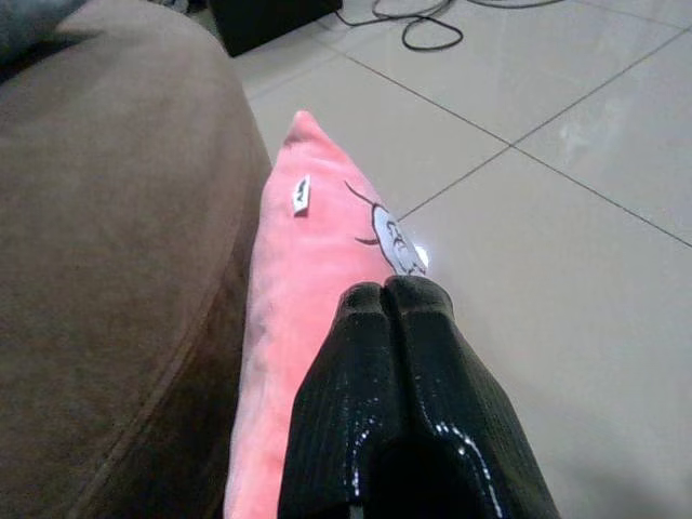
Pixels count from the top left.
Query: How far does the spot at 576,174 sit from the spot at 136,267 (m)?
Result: Best guess: 0.755 m.
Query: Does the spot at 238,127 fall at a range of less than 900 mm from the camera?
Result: yes
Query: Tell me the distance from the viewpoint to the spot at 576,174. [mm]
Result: Roughly 780 mm from the viewpoint.
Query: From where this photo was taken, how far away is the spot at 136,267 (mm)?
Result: 260 mm.
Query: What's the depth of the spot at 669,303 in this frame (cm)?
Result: It's roughly 60.2 cm from the lens.
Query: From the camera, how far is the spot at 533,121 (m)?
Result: Roughly 0.875 m from the viewpoint.
